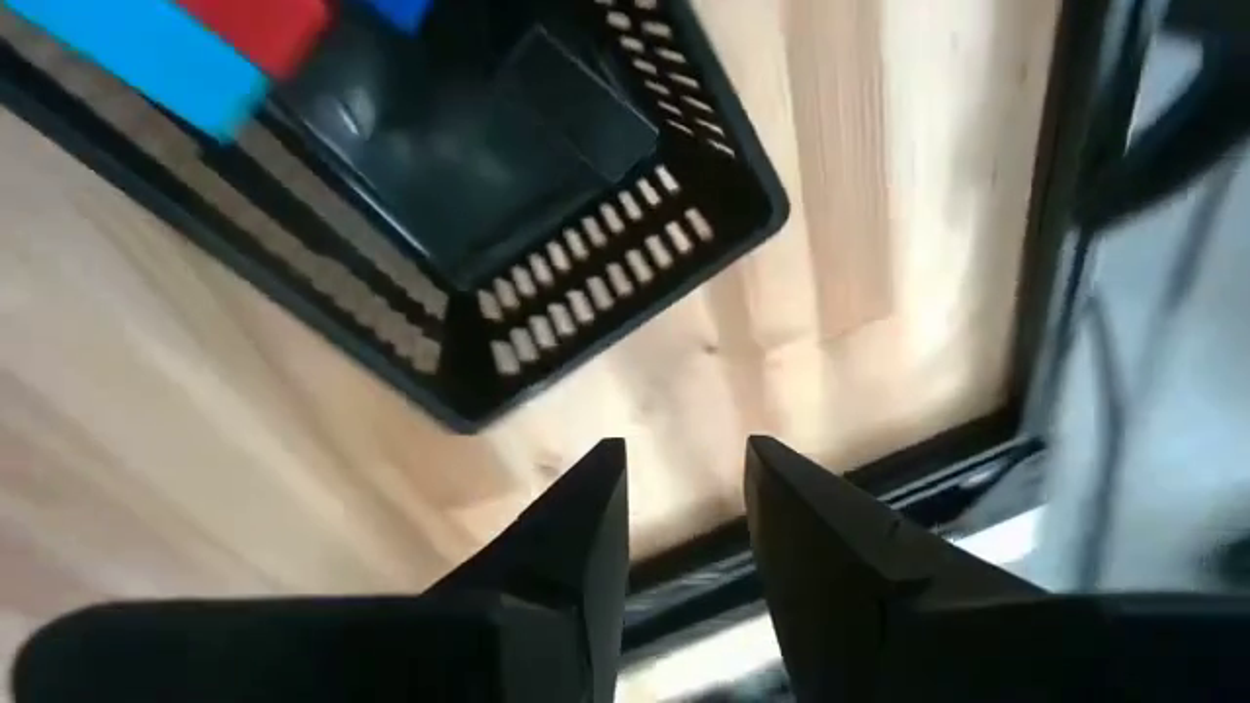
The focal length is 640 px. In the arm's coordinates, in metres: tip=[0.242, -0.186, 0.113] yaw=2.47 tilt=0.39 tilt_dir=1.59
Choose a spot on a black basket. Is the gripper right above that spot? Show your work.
Black basket: pixel (471, 311)
Going straight down, the gripper lands at: (574, 185)
Gap right in the image ≈ -0.038 m
Gap up in the image ≈ -0.034 m
Image right, in the arm's axes = (cos(yaw), sin(yaw)) = (cos(2.47), sin(2.47)) = (-0.783, 0.622)
Image up, in the arm's axes = (-sin(yaw), cos(yaw)) = (-0.622, -0.783)
Move = gap right × image right + gap up × image up = -0.038 × (-0.783, 0.622) + (-0.034) × (-0.622, -0.783) = (0.051, 0.003) m
Goal = tip + move = (0.242, -0.186) + (0.051, 0.003) = (0.293, -0.183) m
Length of the move = √(0.051² + 0.003²) = 0.051 m
Lined up (within 0.02 m)? 0.051 ≥ 0.02, so no
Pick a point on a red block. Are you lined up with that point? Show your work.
Red block: pixel (270, 28)
Going straight down, the gripper lands at: (574, 185)
Gap right in the image ≈ -0.062 m
Gap up in the image ≈ 0.058 m
Image right, in the arm's axes = (cos(yaw), sin(yaw)) = (cos(2.47), sin(2.47)) = (-0.783, 0.622)
Image up, in the arm's axes = (-sin(yaw), cos(yaw)) = (-0.622, -0.783)
Move = gap right × image right + gap up × image up = -0.062 × (-0.783, 0.622) + 0.058 × (-0.622, -0.783) = (0.012, -0.084) m
Goal = tip + move = (0.242, -0.186) + (0.012, -0.084) = (0.254, -0.270) m
Length of the move = √(0.012² + (-0.084)²) = 0.085 m
Lined up (within 0.02 m)? 0.085 ≥ 0.02, so no
